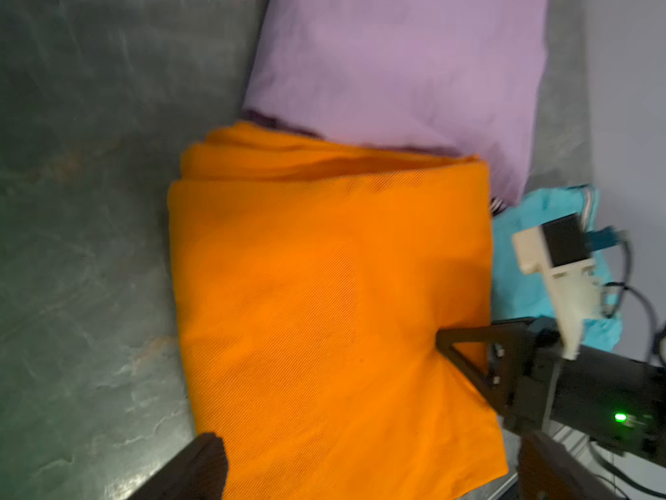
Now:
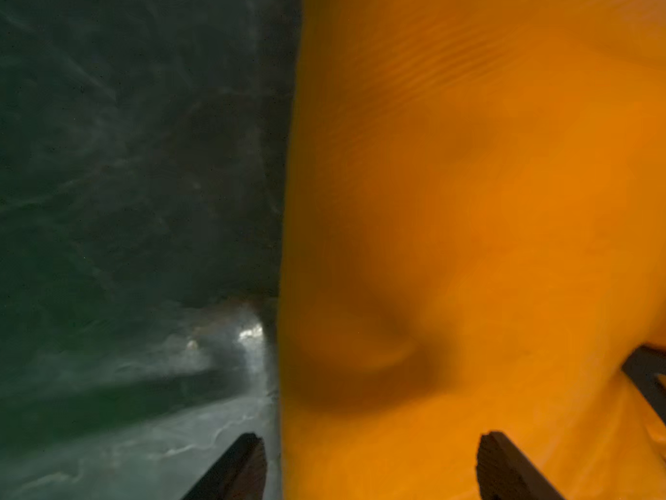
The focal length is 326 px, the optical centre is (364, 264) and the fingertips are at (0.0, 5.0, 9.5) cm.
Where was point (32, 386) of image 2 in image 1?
[50, 402]
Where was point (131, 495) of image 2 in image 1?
[102, 475]
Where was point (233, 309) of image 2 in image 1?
[158, 346]
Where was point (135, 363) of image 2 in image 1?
[105, 383]
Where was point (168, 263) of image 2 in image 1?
[121, 325]
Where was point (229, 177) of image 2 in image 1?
[149, 278]
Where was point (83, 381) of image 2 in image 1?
[76, 397]
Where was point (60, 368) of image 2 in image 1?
[65, 390]
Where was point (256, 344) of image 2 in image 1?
[174, 365]
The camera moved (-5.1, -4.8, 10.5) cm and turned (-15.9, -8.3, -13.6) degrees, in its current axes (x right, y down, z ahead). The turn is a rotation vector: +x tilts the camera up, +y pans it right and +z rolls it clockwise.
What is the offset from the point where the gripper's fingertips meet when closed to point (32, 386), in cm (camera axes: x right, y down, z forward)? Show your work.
Same point in image 1: (50, 402)
Lens distortion: small
Without the rotation = (50, 402) rotated by (15.9, 8.3, 13.6) degrees = (131, 236)
Disparity in y = 236 - 386 = -150 px
Pixels from centre = 236 - 264 = -28 px
Depth = (focal length · move down - pixels from centre · move ahead) / disparity = (326 · (-4.8) - (-28) · 10.5) / (-150) = (-1564.8 - (-294)) / (-150) = -1270.8 / (-150) = 8.5 cm
Right of the camera ≈ -8.7 cm
Down from the camera ≈ 3.0 cm
Offset = (right, down, depth) - fingertips = (-8.7, 3.0, 8.5) - (0.0, 5.0, 9.5) = (-8.7, -2.0, -1.0) cm
Between the fingers? no
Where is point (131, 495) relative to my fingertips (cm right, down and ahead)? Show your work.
Same point in image 1: (102, 475)
Lens distortion: small
Without the rotation = (102, 475) rotated by (15.9, 8.3, 13.6) degrees = (168, 304)
Disparity in y = 304 - 495 = -191 px
Pixels from centre = 304 - 264 = 40 px
Depth = (focal length · move down - pixels from centre · move ahead) / disparity = (326 · (-4.8) - 40 · 10.5) / (-191) = (-1564.8 - 420) / (-191) = -1984.8 / (-191) = 10.4 cm
Right of the camera ≈ -7.5 cm
Down from the camera ≈ 6.9 cm
Offset = (right, down, depth) - fingertips = (-7.5, 6.9, 10.4) - (0.0, 5.0, 9.5) = (-7.5, 1.9, 0.9) cm
Between the fingers? no
